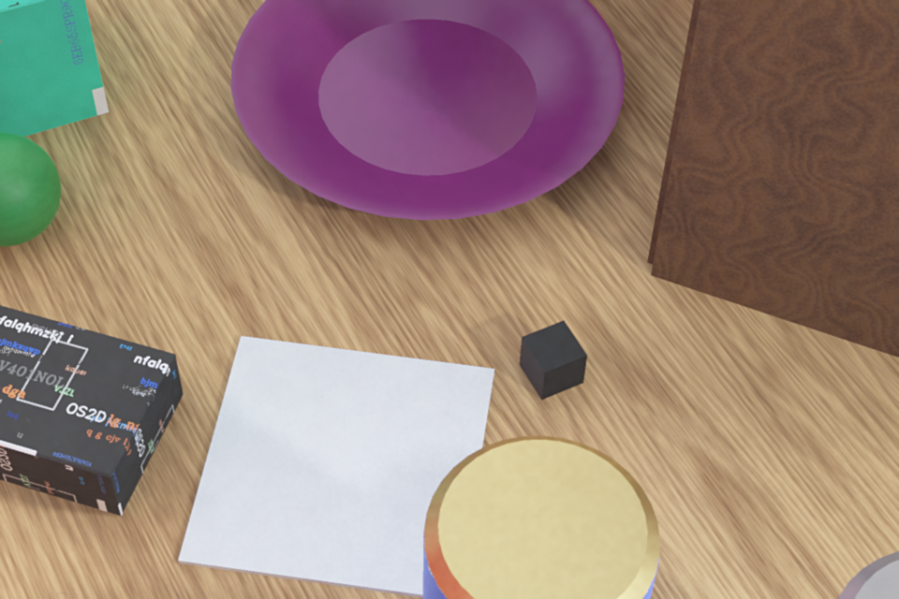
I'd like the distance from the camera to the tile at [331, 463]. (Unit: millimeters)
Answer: Roughly 607 mm.
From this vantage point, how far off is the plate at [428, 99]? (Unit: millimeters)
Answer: Roughly 720 mm.
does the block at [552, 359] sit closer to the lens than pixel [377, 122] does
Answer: Yes.
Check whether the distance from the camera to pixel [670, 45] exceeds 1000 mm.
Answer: No.
